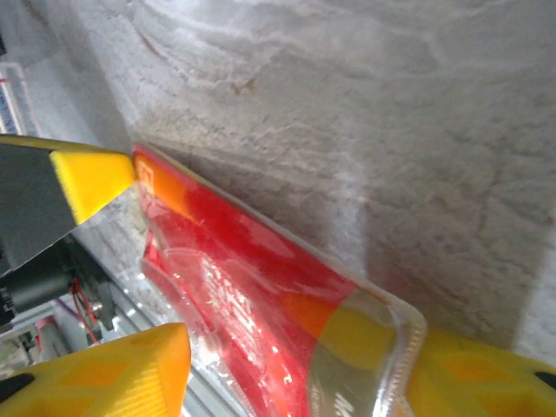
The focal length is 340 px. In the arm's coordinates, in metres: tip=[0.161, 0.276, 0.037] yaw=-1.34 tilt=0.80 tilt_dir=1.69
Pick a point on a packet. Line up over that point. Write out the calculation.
Packet: at (234, 278)
Where the gripper would land: (283, 337)
Offset right in the image: about -0.024 m
Offset up in the image: about 0.007 m
Image right, in the arm's axes = (cos(yaw), sin(yaw)) = (cos(-1.34), sin(-1.34)) = (0.229, -0.973)
Image up, in the arm's axes = (-sin(yaw), cos(yaw)) = (0.973, 0.229)
Move = offset right * image right + offset up * image up = -0.024 * (0.229, -0.973) + 0.007 * (0.973, 0.229) = (0.001, 0.025) m
New position = tip + move = (0.161, 0.276) + (0.001, 0.025) = (0.162, 0.301) m
Length of the move = sqrt(0.001^2 + 0.025^2) = 0.025 m
Lined up before the move (within 0.02 m)? 0.025 >= 0.02, so no
